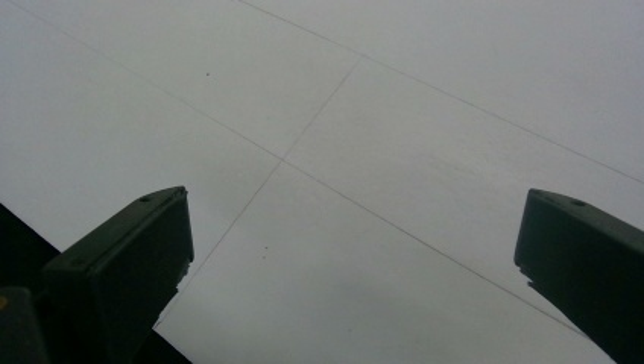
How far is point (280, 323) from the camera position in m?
0.16

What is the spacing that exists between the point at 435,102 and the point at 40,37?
285 mm

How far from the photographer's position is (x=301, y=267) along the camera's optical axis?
0.17 meters

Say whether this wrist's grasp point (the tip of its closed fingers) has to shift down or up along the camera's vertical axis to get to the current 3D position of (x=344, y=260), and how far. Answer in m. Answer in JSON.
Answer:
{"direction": "down", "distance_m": 0.034}

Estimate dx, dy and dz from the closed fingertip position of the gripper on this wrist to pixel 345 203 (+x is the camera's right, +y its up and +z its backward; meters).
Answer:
(0.004, -0.006, -0.070)

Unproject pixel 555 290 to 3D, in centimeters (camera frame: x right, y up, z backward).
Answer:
(5.6, -2.6, -7.8)

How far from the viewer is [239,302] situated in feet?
0.54

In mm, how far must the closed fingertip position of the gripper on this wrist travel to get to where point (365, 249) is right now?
69

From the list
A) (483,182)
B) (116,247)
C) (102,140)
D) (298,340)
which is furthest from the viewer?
(102,140)

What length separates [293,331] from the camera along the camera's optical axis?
0.16 metres

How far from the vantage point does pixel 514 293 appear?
6.38 inches

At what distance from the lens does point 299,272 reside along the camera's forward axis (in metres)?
0.17

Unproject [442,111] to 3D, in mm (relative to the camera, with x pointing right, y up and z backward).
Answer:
(75, 43, -203)

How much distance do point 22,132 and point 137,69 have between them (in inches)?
3.19

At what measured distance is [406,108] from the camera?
0.20 meters

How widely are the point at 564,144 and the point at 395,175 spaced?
0.10 metres

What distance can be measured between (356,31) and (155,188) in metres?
0.17

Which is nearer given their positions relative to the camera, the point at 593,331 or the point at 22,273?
the point at 593,331

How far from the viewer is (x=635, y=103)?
7.89 inches

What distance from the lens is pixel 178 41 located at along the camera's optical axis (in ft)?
0.77

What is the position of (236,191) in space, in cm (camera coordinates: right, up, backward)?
(-4.8, -0.6, -18.8)

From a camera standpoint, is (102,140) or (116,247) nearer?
(116,247)

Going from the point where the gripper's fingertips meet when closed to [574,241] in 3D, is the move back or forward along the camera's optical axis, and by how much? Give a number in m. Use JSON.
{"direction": "back", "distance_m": 0.041}

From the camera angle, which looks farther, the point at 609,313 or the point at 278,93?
the point at 278,93

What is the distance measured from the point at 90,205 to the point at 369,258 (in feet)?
0.53

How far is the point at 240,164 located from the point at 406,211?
3.87 inches

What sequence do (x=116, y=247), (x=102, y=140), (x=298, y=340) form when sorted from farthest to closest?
(x=102, y=140)
(x=298, y=340)
(x=116, y=247)
